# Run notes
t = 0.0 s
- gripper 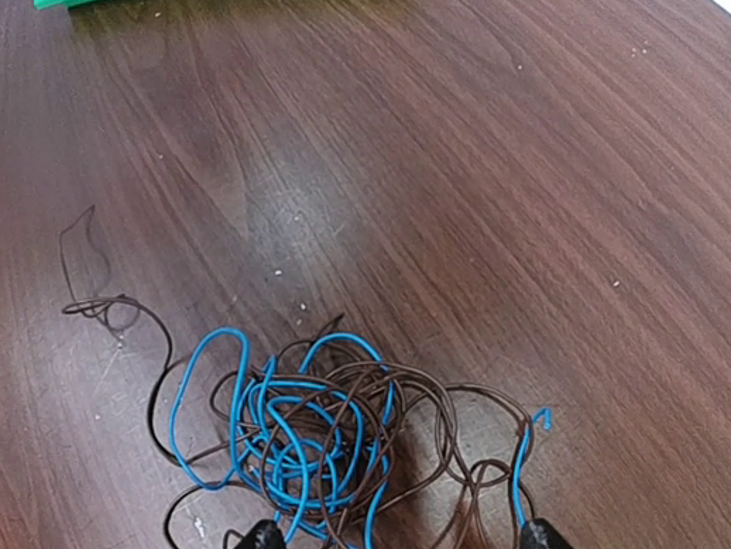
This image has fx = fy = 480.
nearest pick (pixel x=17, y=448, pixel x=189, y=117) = pixel x=17, y=448
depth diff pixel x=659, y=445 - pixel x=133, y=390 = -38 mm
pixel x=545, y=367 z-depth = 196 mm
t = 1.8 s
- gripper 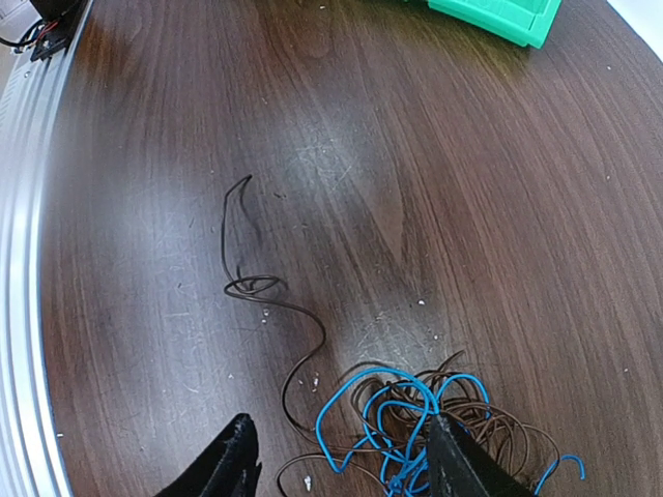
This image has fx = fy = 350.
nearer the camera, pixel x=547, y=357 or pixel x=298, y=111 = pixel x=547, y=357
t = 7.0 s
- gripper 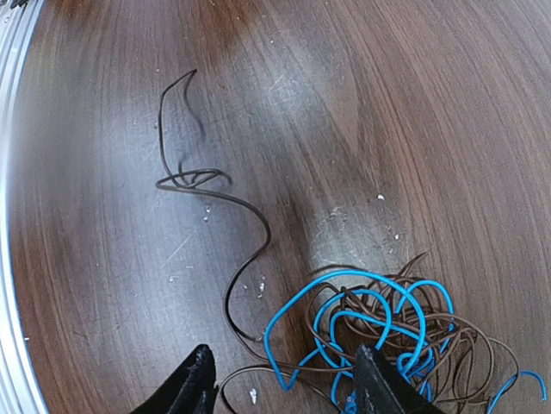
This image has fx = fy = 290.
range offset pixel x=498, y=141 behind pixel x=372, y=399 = 70 mm
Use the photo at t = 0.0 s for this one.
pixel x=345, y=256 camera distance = 228 mm
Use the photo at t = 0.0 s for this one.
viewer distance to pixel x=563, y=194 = 229 mm
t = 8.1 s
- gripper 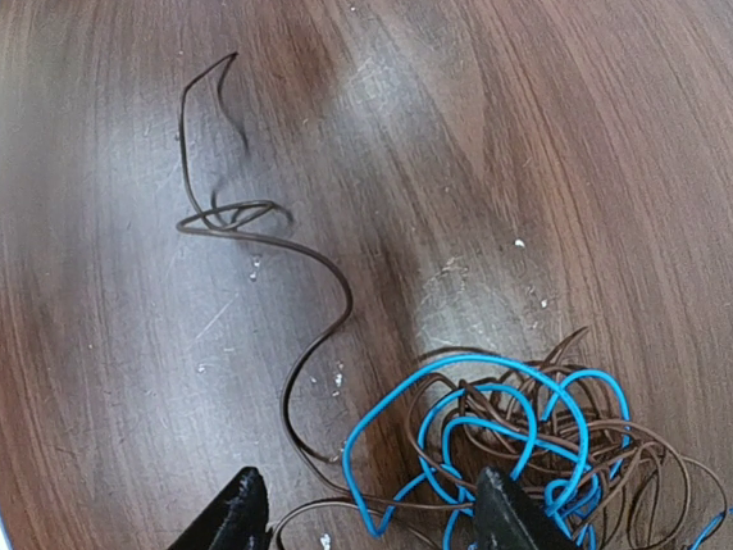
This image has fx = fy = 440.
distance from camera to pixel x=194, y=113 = 160 mm
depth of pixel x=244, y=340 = 146 mm
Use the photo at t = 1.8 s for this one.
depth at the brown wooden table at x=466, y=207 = 216 mm
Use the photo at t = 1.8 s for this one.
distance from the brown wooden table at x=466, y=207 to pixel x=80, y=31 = 495 mm
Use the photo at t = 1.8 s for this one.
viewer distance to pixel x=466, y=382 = 183 mm
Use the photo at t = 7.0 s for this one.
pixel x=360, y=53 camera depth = 159 mm
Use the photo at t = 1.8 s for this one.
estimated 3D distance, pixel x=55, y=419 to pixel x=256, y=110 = 279 mm
